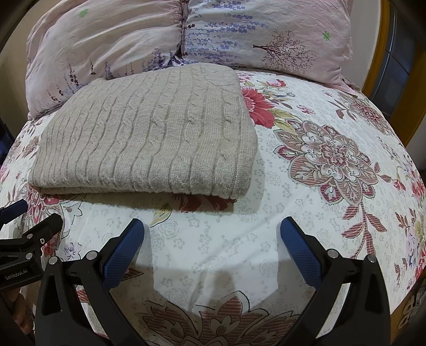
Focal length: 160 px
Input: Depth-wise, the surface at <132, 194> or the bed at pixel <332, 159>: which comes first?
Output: The surface at <132, 194>.
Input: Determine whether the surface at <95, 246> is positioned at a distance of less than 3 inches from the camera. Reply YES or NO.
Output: NO.
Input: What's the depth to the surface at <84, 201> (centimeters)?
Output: Approx. 12.0 centimeters.
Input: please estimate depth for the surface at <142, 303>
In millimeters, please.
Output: Approx. 75 millimeters.
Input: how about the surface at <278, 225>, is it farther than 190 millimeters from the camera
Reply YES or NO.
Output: NO.
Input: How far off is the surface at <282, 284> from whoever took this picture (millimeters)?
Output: Approx. 83 millimeters.
